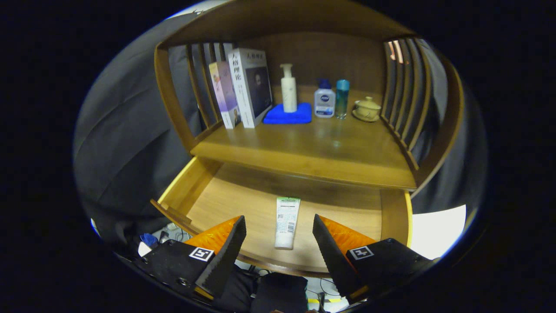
Question: From the viewpoint of this shot, is the blue cap near [325, 84] under 10cm away? Write 1 for yes and 0 for no.
Answer: 0

Question: What's the depth to the slim teal bottle near [342, 98]? Roughly is fine.
Answer: 34cm from the camera.

Question: Which of the white tube near [286, 221] and the saucer near [366, 119] is the camera farther from?
Answer: The saucer is further away.

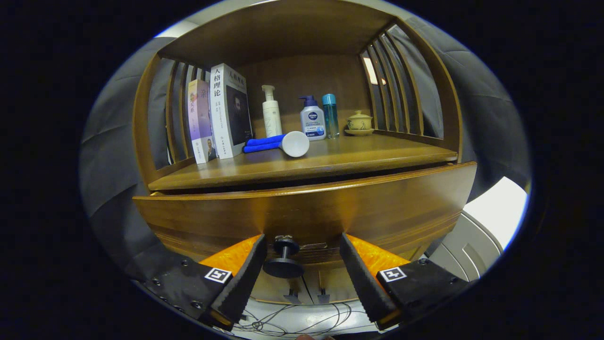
Question: From the viewpoint of this shot, is the blue-capped pump bottle near [312, 120] under 20cm away? Write 1 for yes and 0 for no.
Answer: 0

Question: What's the depth to the teal bottle near [330, 115]? Roughly is fine.
Answer: 37cm from the camera.

Question: Which of the point at [433, 183] and the blue-handled white scoop near [283, 143] is the camera farther from?
Answer: The blue-handled white scoop near [283, 143] is further away.

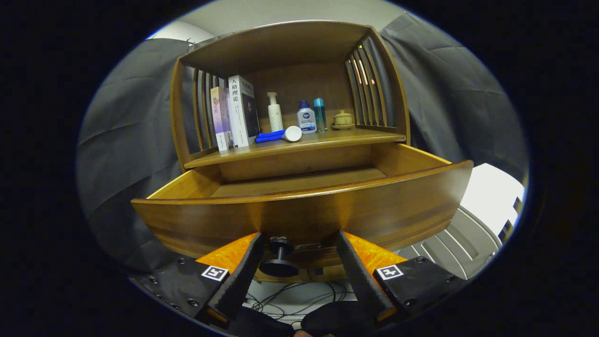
Question: From the viewpoint of this shot, is the white tube near [293, 133] under 19cm away? Write 1 for yes and 0 for no.
Answer: 0

Question: What's the depth to the brown cabinet near [290, 92]? Roughly is fine.
Answer: 57cm from the camera.

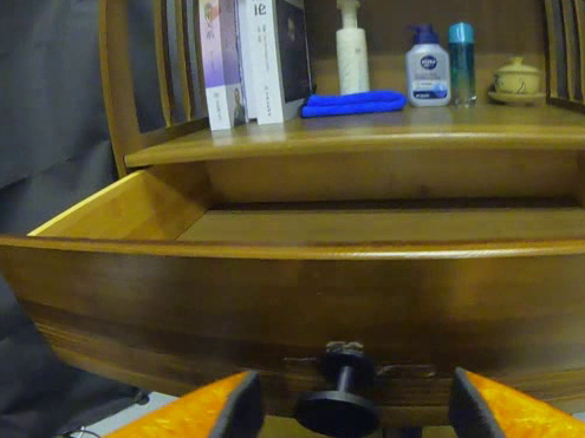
Question: From the viewpoint of this shot, is the drawer near [402, 305] under 30cm away? Write 1 for yes and 0 for no.
Answer: 1

Question: What's the depth to the folded blue cloth near [353, 104]? Roughly is fine.
Answer: 47cm from the camera.

